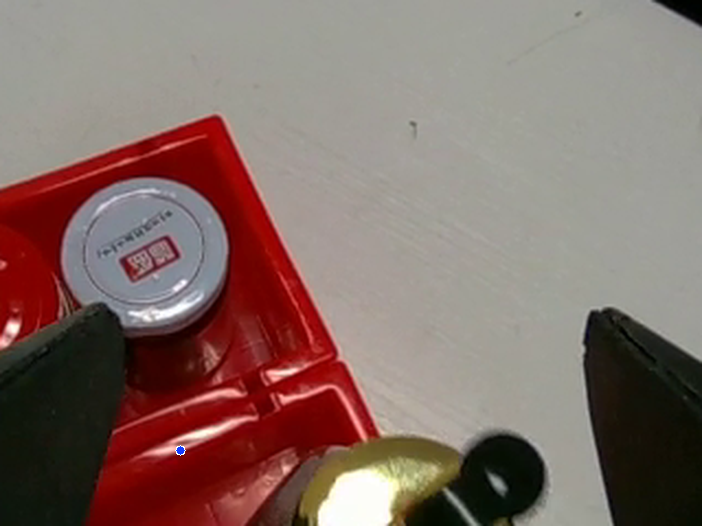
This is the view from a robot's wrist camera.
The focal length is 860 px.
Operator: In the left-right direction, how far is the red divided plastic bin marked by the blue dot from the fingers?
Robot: Left: 0.070m
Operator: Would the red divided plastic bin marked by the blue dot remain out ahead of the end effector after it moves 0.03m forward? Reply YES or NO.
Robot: YES
